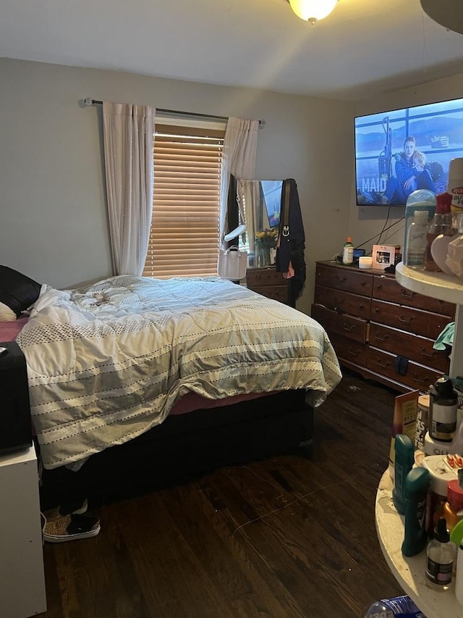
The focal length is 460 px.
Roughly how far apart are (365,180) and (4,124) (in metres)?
2.85

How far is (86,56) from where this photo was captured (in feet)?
10.1

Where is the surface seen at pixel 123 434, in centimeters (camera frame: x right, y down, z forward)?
(-50, 58, 214)

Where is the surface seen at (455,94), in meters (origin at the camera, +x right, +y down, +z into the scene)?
(1.66, -1.59, 3.45)

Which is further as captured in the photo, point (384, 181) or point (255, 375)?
point (384, 181)

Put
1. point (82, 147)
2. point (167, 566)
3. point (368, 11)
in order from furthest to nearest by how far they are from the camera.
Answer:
1. point (82, 147)
2. point (368, 11)
3. point (167, 566)

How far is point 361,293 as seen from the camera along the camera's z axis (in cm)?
379

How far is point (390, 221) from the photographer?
4090mm

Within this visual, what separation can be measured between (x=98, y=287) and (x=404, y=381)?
2.37m

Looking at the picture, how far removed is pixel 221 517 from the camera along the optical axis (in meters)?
2.18

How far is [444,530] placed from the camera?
79cm

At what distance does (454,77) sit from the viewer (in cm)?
342

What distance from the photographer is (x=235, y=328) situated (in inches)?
95.0

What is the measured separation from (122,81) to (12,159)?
987 millimetres

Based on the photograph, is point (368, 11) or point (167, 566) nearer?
point (167, 566)

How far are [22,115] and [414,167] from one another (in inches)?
113

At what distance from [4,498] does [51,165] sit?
2.53 m

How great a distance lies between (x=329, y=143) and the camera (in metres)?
4.39

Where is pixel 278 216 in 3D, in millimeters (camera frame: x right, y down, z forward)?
(413, -813, 4113)

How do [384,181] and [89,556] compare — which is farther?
[384,181]

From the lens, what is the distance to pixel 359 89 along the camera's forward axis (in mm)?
3883

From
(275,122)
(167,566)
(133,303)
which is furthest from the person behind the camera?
(275,122)

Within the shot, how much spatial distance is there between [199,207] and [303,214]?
1.05 m
